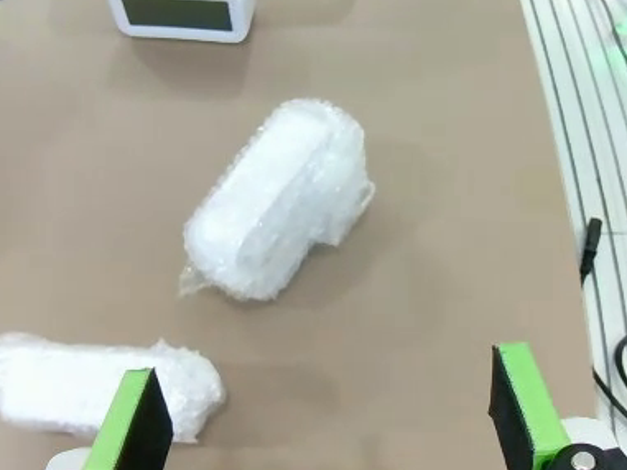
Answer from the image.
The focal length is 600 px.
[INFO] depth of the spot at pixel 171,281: 47 centimeters
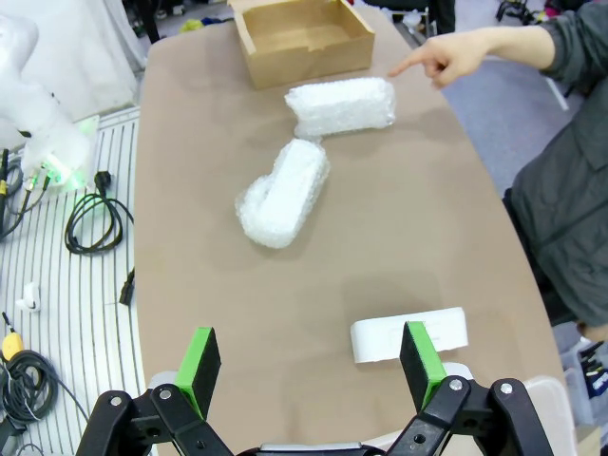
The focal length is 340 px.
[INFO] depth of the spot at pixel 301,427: 39 centimeters
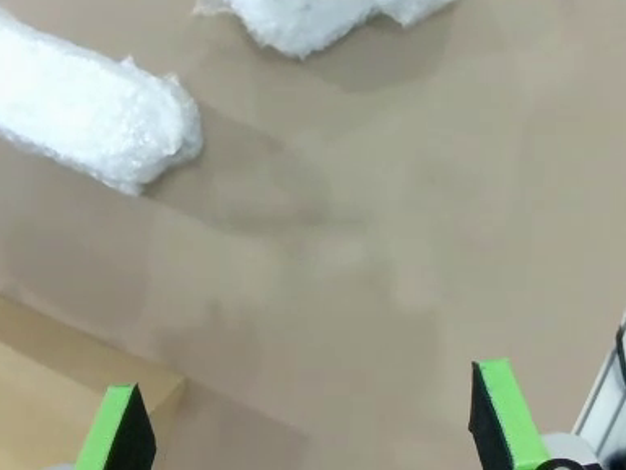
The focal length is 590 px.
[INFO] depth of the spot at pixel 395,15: 32 centimeters
